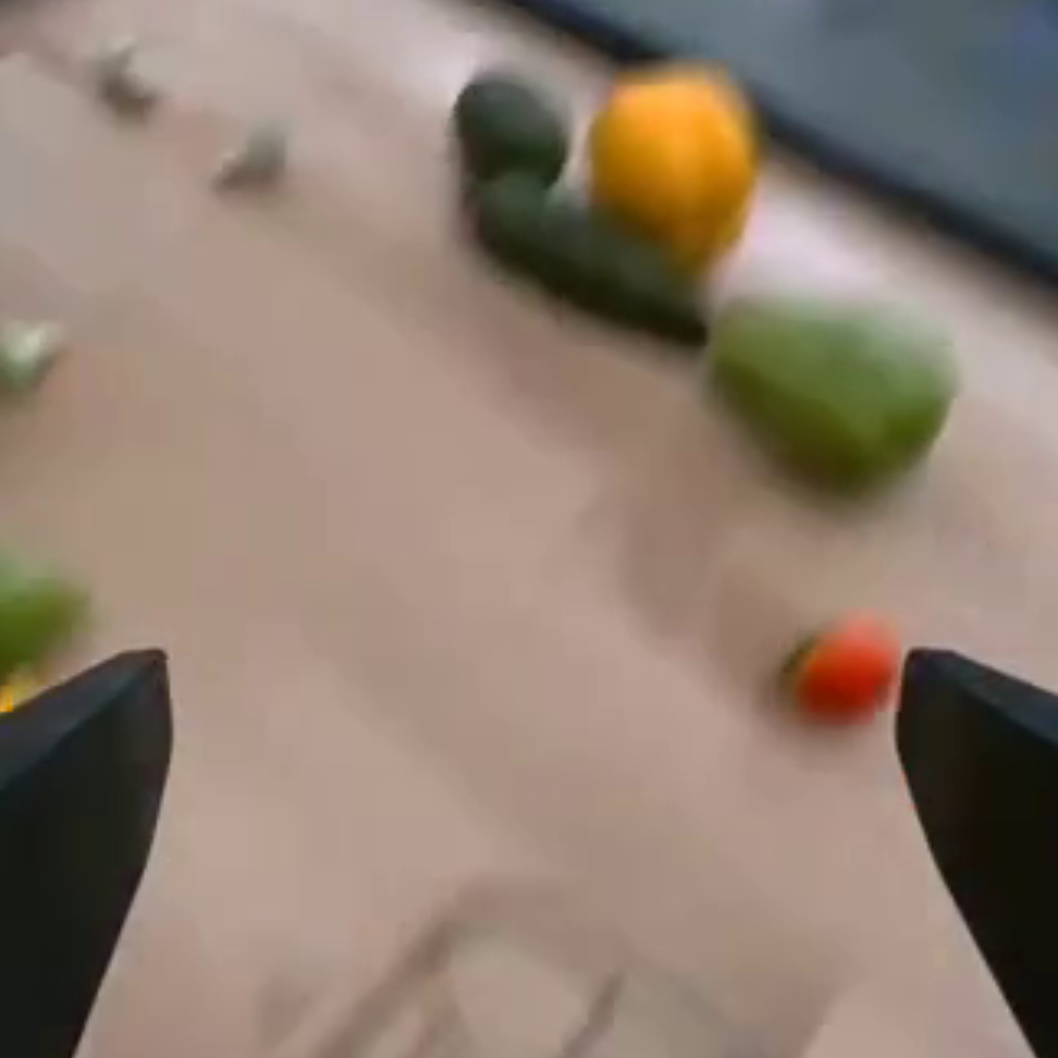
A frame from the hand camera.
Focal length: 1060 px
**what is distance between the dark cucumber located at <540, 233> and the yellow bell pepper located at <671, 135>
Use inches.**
2.8 in.

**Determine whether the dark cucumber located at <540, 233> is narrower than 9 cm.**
Yes.

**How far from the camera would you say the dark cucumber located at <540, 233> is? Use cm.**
48.8 cm.

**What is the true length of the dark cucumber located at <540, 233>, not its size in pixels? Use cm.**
12.3 cm.

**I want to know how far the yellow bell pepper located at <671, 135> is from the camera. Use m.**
0.472 m.

